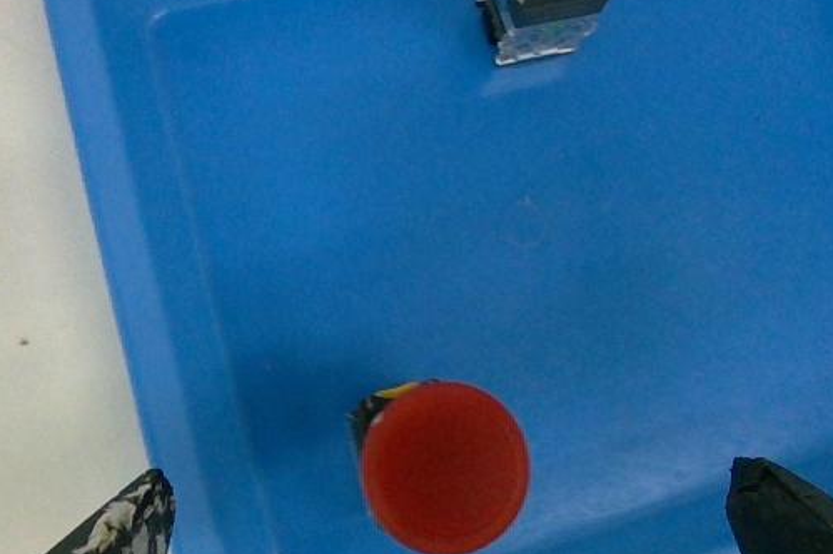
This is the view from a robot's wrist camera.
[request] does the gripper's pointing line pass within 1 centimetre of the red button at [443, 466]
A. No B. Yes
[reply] A
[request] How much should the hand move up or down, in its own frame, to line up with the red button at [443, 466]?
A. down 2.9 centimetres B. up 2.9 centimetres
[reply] A
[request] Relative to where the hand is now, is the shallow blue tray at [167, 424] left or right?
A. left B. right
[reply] A
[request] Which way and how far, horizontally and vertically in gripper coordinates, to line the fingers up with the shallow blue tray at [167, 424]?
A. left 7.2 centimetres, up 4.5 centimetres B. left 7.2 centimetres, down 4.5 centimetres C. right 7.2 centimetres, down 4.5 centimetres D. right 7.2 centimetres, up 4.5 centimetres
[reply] B
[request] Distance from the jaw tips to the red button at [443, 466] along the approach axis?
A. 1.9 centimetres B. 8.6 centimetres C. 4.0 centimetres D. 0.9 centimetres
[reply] C
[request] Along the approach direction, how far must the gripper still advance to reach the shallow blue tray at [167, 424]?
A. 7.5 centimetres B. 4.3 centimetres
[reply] A
